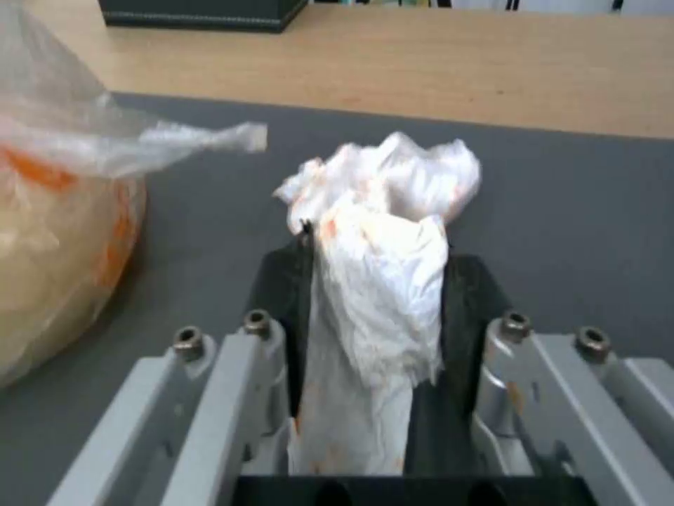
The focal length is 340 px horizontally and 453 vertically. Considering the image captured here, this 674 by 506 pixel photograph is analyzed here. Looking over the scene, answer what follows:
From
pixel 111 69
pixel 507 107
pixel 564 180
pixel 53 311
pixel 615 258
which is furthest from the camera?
pixel 111 69

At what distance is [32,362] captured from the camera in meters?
0.097

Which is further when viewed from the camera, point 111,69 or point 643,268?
point 111,69

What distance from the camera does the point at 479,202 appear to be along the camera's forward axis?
14.6 centimetres

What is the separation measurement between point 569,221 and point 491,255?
1.60 inches

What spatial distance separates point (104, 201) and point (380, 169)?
0.308 ft

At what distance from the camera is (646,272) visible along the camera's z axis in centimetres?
11.9

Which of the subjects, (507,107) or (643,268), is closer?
(643,268)

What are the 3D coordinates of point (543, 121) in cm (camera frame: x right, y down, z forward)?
(12.1, -5.7, 19.9)

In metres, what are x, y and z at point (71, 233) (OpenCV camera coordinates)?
(-0.077, -0.004, 0.099)

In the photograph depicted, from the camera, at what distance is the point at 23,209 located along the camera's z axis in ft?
0.291

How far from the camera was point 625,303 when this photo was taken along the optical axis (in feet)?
0.363

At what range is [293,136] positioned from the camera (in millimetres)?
185

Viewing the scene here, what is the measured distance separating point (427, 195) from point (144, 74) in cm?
24.0

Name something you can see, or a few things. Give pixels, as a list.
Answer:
- crumpled white tissue (378, 232)

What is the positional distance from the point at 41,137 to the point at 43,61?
30 millimetres

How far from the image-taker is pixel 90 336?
0.353ft

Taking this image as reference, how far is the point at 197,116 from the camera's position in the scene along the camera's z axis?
20.6 cm
